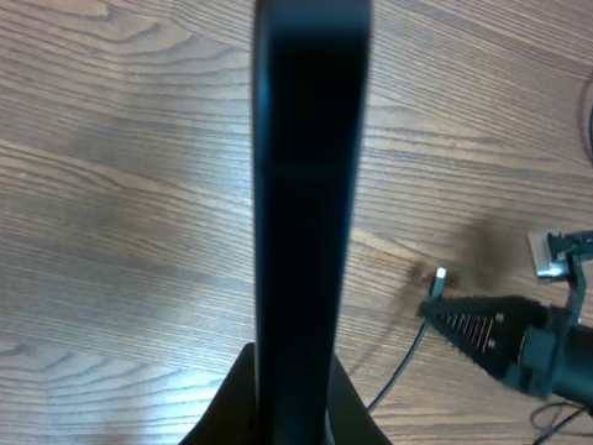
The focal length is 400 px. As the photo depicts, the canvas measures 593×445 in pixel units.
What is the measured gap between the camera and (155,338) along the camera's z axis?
0.348 meters

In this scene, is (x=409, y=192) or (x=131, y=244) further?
(x=409, y=192)

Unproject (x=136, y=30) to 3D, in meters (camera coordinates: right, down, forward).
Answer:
(-0.127, -0.152, 0.311)

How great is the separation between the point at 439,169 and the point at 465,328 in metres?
0.148

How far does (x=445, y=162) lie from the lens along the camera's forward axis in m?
0.390

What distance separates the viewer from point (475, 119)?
0.392 m

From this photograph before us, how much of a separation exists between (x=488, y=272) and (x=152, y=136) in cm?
35.0

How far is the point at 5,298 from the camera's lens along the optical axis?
1.032 ft

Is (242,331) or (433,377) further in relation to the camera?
(433,377)

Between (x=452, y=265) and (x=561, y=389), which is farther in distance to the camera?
(x=452, y=265)

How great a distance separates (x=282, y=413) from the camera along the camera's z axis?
0.062 meters

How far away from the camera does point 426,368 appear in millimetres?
418

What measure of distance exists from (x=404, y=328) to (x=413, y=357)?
0.035 metres

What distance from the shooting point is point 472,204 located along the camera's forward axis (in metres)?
0.404

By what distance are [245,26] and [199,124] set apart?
0.089 m

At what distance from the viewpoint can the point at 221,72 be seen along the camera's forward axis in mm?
331

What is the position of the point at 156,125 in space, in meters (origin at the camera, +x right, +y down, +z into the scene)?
(-0.115, -0.080, 0.324)

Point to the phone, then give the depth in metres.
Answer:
(311, 186), 0.044 metres
